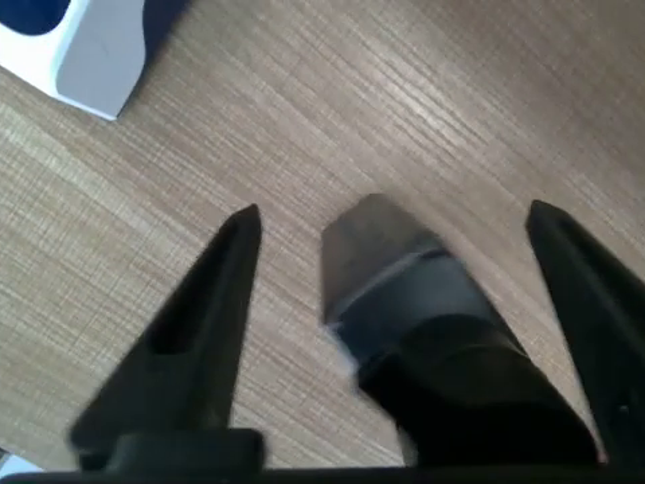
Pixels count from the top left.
- The point at <223, 293> or the point at <594, 186>, farther from camera?
- Between the point at <594, 186> and the point at <223, 293>, the one that lies farther from the camera is the point at <594, 186>.
